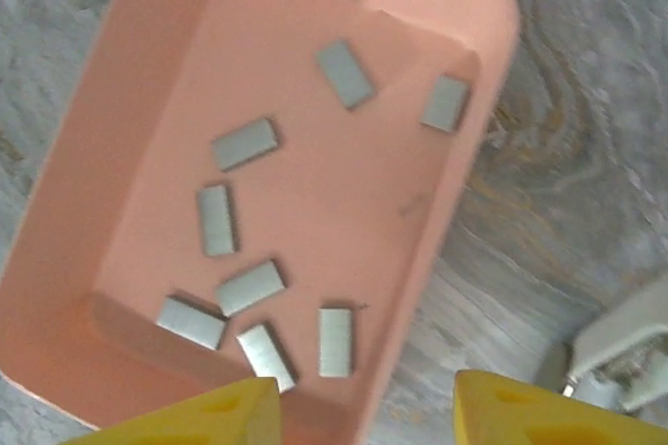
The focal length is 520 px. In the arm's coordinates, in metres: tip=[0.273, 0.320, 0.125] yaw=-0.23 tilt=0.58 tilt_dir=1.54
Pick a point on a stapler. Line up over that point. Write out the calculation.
Stapler: at (653, 348)
Going straight down, the gripper lands at: (394, 345)
Error right in the picture ≈ 0.069 m
Error up in the picture ≈ 0.001 m
Picture right, in the arm's axes = (cos(yaw), sin(yaw)) = (cos(-0.23), sin(-0.23)) = (0.974, -0.228)
Picture up, in the arm's axes = (-sin(yaw), cos(yaw)) = (0.228, 0.974)
Move = error right × picture right + error up × picture up = 0.069 × (0.974, -0.228) + 0.001 × (0.228, 0.974) = (0.067, -0.015) m
New position = tip + move = (0.273, 0.320) + (0.067, -0.015) = (0.340, 0.305) m
Distance to move = √(0.067² + (-0.015)²) = 0.069 m
Already lined up (within 0.02 m)? 0.069 ≥ 0.02, so no
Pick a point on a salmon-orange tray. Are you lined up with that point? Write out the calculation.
Salmon-orange tray: at (92, 201)
Going straight down, the gripper lands at: (394, 345)
Error right in the picture ≈ -0.115 m
Error up in the picture ≈ 0.051 m
Picture right, in the arm's axes = (cos(yaw), sin(yaw)) = (cos(-0.23), sin(-0.23)) = (0.974, -0.228)
Picture up, in the arm's axes = (-sin(yaw), cos(yaw)) = (0.228, 0.974)
Move = error right × picture right + error up × picture up = -0.115 × (0.974, -0.228) + 0.051 × (0.228, 0.974) = (-0.100, 0.076) m
New position = tip + move = (0.273, 0.320) + (-0.100, 0.076) = (0.173, 0.396) m
Distance to move = √((-0.100)² + 0.076²) = 0.126 m
Lined up (within 0.02 m)? 0.126 ≥ 0.02, so no
